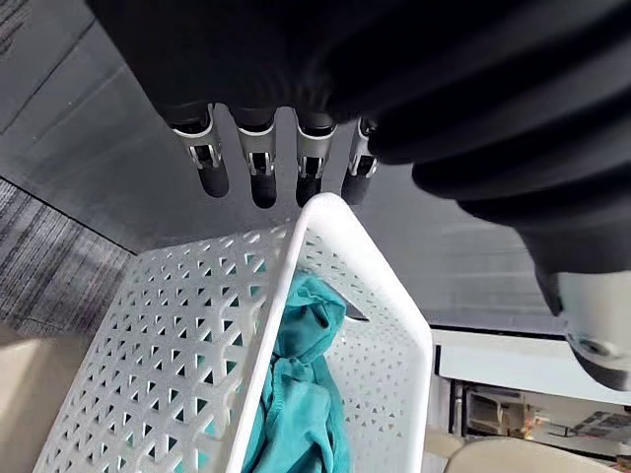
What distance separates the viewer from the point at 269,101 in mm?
76

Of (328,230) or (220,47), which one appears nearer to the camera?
(220,47)

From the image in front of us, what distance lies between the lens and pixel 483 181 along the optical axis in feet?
0.203

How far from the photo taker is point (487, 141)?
0.055 meters

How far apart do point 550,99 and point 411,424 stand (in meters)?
0.293

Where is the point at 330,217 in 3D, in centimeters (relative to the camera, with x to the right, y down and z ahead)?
(0.4, -1.4, 14.9)

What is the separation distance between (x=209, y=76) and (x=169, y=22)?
0.013 metres

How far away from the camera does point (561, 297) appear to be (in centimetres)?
9.6

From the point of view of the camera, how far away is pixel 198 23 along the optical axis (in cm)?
5.7

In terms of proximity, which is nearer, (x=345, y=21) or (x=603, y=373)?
(x=345, y=21)

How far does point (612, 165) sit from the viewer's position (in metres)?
0.051

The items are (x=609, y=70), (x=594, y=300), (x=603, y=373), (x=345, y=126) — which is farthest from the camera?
(x=345, y=126)

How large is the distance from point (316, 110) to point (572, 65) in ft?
0.167

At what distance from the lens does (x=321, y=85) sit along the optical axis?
66mm

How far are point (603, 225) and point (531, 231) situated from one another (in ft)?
0.044

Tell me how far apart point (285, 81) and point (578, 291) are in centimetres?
10.3

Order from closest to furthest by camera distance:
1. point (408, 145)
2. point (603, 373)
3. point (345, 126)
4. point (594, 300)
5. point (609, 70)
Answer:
1. point (609, 70)
2. point (408, 145)
3. point (594, 300)
4. point (603, 373)
5. point (345, 126)

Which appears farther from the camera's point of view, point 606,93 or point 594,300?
point 594,300

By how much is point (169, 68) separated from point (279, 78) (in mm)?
26

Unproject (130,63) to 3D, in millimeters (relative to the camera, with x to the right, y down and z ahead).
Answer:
(-45, -43, 70)

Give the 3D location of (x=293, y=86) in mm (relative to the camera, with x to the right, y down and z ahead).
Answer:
(-7, -37, 68)

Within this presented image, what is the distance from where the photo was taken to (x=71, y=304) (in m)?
0.571

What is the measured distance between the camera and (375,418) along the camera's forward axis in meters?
0.282
